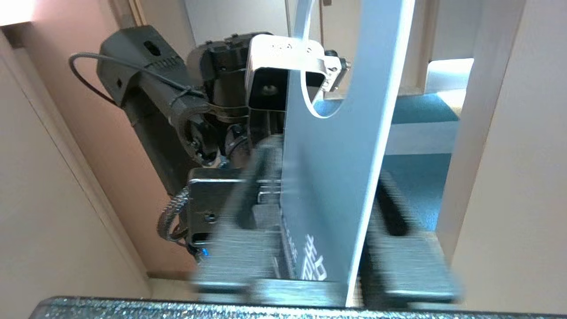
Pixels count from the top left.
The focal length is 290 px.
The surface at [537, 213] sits 0.51 metres from the camera.
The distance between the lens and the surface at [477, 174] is 0.80 metres.
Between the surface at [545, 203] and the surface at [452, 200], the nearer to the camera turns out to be the surface at [545, 203].
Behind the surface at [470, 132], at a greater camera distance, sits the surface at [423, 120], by 1.36 metres.
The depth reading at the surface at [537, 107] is 0.52 metres.
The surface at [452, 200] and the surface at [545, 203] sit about 0.62 metres from each other.
